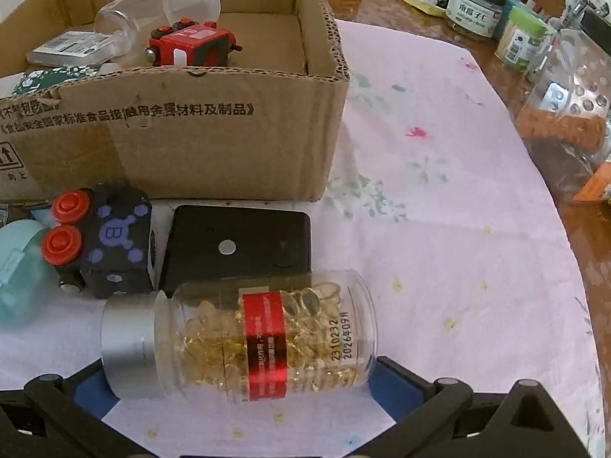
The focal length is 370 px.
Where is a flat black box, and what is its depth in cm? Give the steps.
Location: (239, 245)
Edges: (164, 250), (310, 250)
Span in pixels = 310 − 164 = 146 px
True span ≈ 6.7 cm
Distance = focal length × true span ÷ span in pixels = 370 × 6.7 ÷ 146 = 17.0 cm
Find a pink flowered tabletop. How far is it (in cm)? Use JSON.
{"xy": [437, 210], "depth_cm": 19.3}
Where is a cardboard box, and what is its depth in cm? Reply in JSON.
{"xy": [145, 141], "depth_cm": 14.7}
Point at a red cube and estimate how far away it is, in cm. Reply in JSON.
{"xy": [192, 44], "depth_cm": 18.4}
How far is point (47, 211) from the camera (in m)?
0.186
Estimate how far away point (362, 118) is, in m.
0.228
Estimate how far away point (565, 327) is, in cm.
15.8
